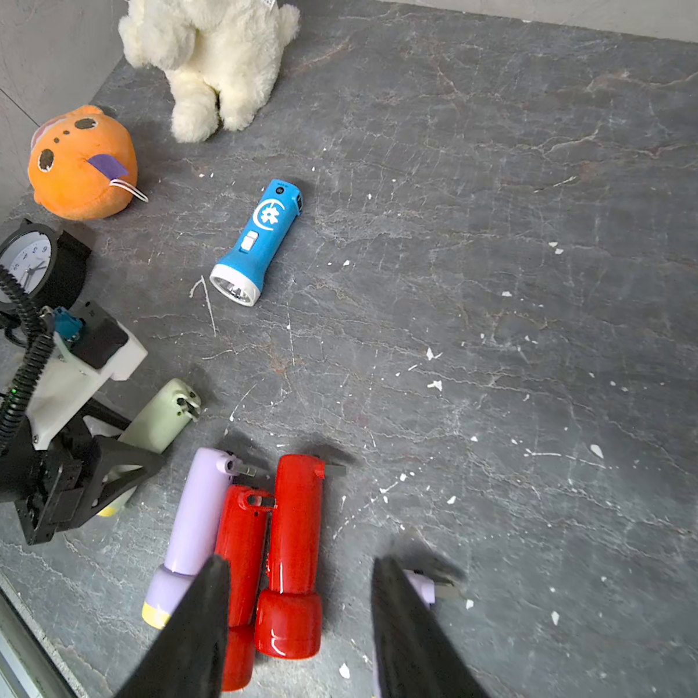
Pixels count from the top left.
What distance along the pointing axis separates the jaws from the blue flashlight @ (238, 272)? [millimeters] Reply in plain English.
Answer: Depth-wise, along the approach, the blue flashlight @ (238, 272) lies in front of the fingers by 273 millimeters.
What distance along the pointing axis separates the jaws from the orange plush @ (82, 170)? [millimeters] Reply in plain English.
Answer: Depth-wise, along the approach, the orange plush @ (82, 170) lies in front of the fingers by 366 millimeters.
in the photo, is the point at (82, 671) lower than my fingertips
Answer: Yes.
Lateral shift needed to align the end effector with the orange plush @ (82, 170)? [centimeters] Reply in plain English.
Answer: Taken left-right from the claw, the orange plush @ (82, 170) is located 22.8 centimeters left.
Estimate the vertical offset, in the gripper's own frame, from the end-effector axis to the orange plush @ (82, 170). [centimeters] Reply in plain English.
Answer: The gripper's vertical error to the orange plush @ (82, 170), expressed in its own frame, is 6.2 centimeters up.
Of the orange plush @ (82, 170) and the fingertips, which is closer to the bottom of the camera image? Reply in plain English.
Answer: The fingertips are nearer the bottom of the camera image than the orange plush @ (82, 170).
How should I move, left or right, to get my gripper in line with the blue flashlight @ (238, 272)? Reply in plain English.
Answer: In the photo, the blue flashlight @ (238, 272) is found to the left of the gripper.
